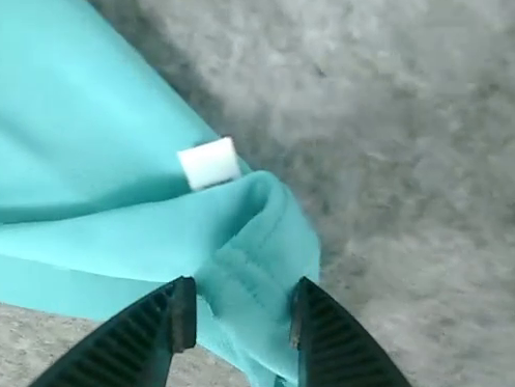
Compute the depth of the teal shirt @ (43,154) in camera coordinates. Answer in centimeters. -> Close to 13 cm.
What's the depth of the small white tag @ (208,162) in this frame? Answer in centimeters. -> Its depth is about 13 cm.
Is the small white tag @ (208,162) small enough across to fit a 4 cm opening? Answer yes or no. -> Yes.
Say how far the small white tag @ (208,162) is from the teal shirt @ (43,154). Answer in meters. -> My estimate is 0.04 m.
